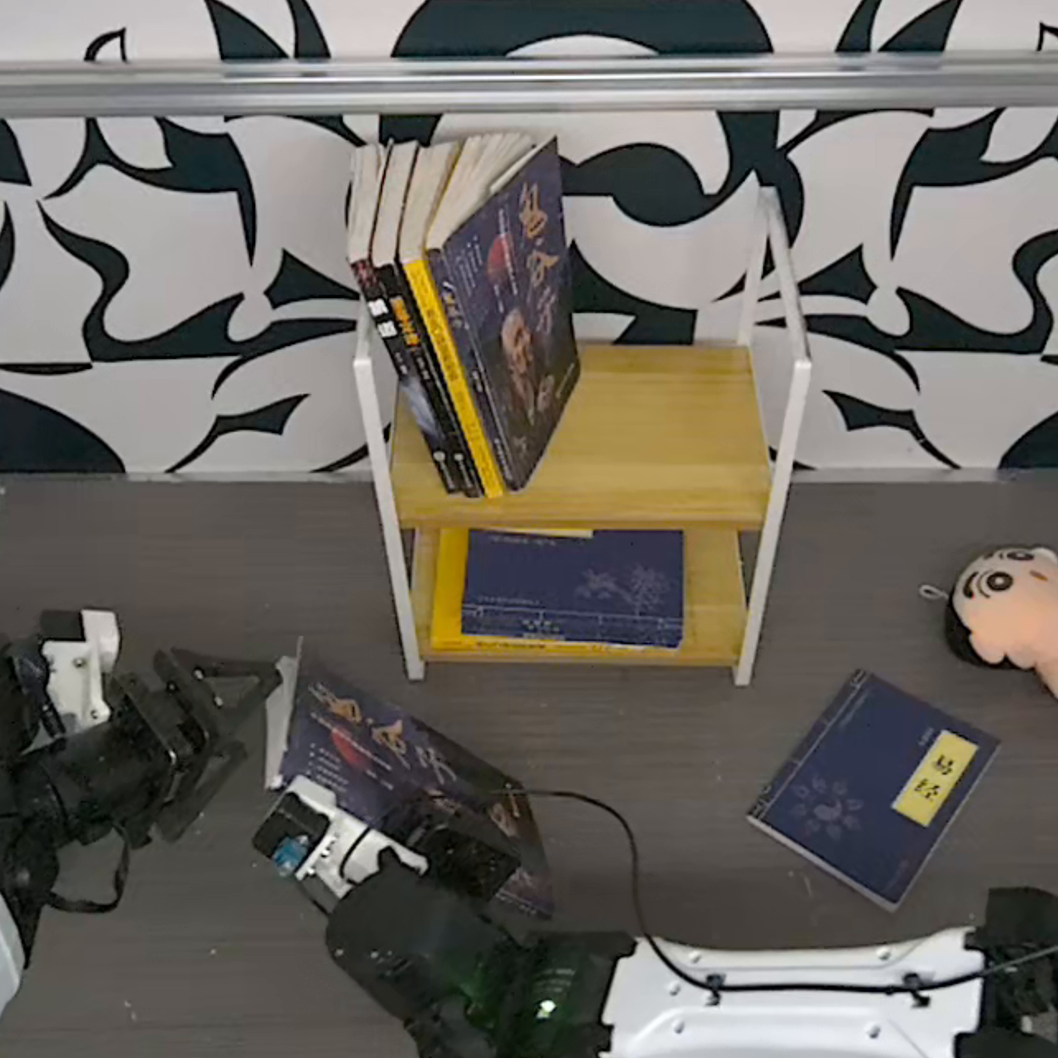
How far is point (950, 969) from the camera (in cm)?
50.2
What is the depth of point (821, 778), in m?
1.022
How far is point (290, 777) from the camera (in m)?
0.728
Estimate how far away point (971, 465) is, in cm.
129.3
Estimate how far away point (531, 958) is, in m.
0.650
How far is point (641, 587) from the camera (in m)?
1.057
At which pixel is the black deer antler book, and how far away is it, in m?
(454, 447), 0.899 m
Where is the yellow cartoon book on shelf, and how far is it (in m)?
(450, 628), 1.057 m
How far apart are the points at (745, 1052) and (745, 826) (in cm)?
46.7
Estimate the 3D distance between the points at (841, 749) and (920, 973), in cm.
55.4
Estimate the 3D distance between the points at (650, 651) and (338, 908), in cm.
48.4
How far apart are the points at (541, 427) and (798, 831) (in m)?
0.377
